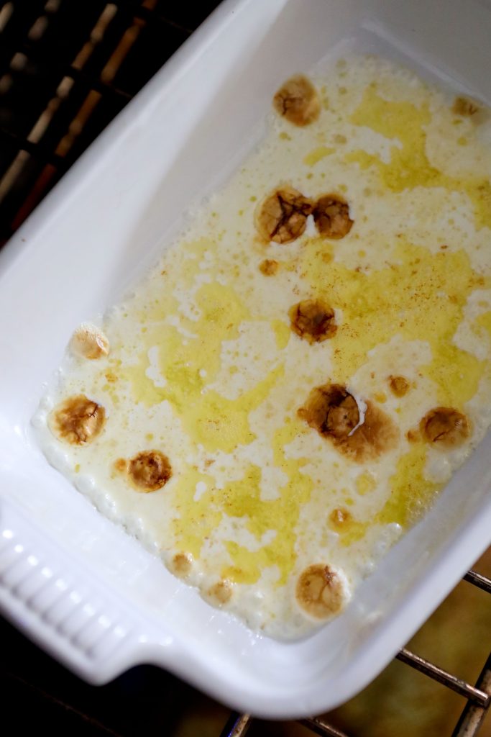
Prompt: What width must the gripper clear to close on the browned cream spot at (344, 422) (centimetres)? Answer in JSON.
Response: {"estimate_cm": 3}

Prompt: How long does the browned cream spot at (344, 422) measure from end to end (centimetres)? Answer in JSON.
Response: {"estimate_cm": 5}

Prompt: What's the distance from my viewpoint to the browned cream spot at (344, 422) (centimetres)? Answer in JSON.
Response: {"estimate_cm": 62}

